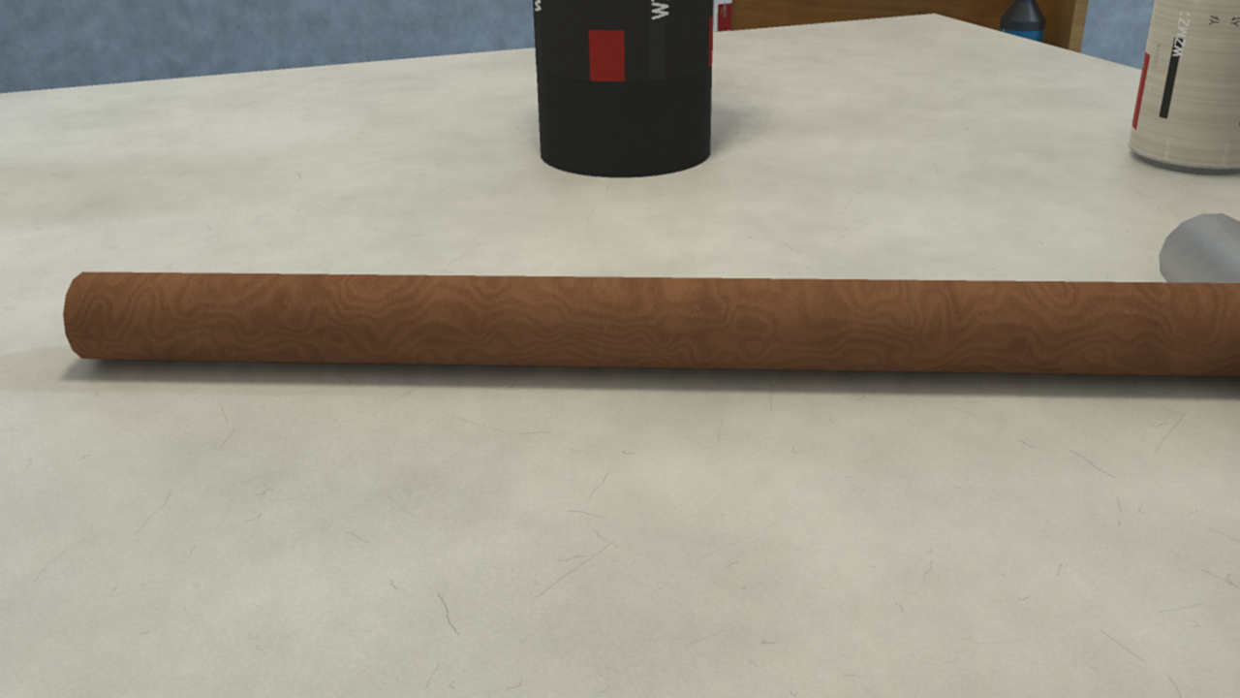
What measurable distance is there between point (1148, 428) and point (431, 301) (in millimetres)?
185

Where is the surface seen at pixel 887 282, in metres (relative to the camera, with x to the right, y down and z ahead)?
(0.071, -0.018, 0.299)

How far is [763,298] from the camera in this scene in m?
0.295

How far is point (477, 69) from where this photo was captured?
66.3cm

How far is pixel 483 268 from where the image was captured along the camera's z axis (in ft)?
1.250

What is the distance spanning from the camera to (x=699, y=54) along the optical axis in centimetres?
46.3

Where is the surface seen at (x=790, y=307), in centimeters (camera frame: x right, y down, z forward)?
(4.4, -1.1, 29.3)

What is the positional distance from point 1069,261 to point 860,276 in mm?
73

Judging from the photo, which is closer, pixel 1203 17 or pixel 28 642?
pixel 28 642

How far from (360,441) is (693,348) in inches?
3.48

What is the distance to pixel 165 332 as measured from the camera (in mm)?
305

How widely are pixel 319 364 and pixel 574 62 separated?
0.632 feet

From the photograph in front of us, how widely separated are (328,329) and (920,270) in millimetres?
192

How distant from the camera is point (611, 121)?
1.505 feet

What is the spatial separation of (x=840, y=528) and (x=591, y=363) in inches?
3.53

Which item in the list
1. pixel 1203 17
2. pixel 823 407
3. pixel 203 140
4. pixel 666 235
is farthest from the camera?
pixel 203 140

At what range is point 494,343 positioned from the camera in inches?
11.80

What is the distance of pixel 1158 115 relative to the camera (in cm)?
46.0

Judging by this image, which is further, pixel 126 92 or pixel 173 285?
pixel 126 92

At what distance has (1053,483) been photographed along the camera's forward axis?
0.257 meters

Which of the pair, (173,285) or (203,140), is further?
(203,140)

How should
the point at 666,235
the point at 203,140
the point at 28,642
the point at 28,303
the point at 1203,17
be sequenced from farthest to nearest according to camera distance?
the point at 203,140, the point at 1203,17, the point at 666,235, the point at 28,303, the point at 28,642

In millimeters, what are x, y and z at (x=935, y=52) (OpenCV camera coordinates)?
(192, -180, 684)
